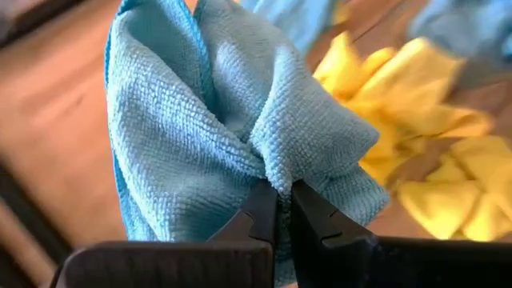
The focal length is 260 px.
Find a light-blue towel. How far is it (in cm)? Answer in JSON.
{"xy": [226, 91], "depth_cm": 12.9}
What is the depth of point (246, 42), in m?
0.135
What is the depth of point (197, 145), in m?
0.112
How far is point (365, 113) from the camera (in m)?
0.274
